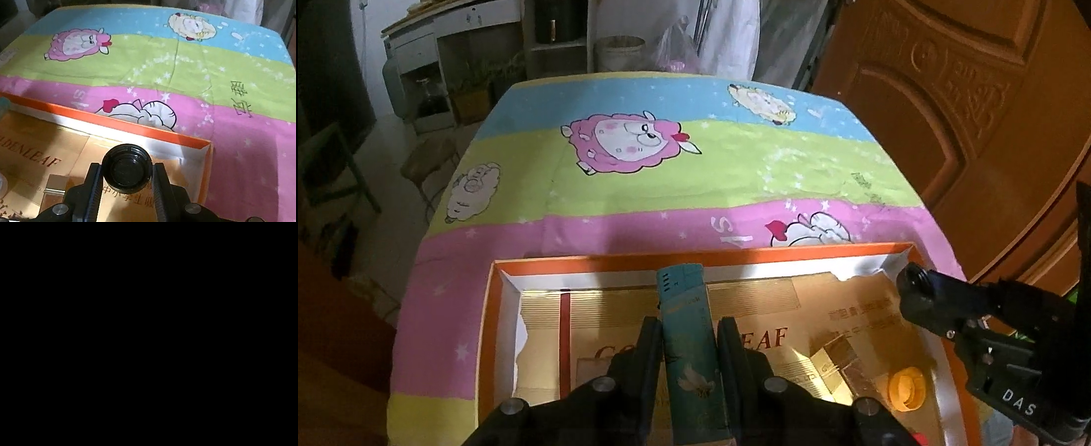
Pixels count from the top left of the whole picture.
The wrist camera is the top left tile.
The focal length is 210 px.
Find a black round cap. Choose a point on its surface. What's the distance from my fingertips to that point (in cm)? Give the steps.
Where the fingertips would meet: at (130, 172), depth ≈ 12.9 cm
Black round cap: at (127, 170), depth ≈ 12.0 cm
Ahead = object depth - fingertip depth = 12.0 - 12.9 = -0.9 cm
Right of the fingertips ≈ -0.2 cm
Down from the fingertips ≈ -0.4 cm
Distance = √(ahead² + right² + down²) = √((-0.9)² + (-0.2)² + (-0.4)²) = 1.0 cm
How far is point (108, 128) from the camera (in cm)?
18.4
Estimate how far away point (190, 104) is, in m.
0.22
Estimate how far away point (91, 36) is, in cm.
33.4
